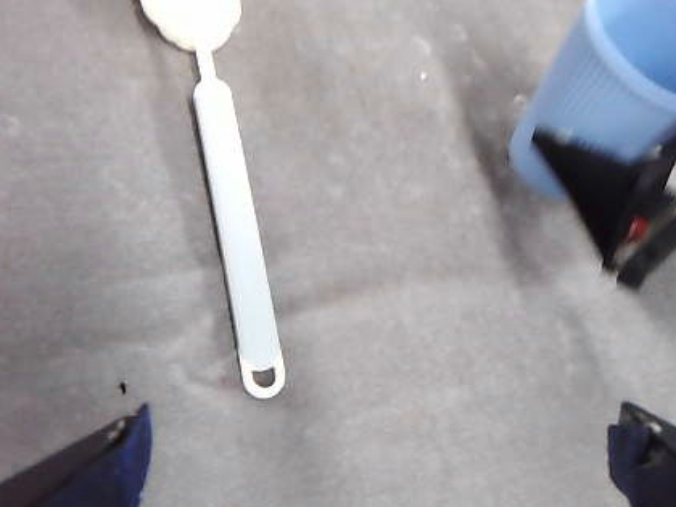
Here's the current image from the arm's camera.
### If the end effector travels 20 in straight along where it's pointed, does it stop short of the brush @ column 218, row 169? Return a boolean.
False

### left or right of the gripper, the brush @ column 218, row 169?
The answer is left.

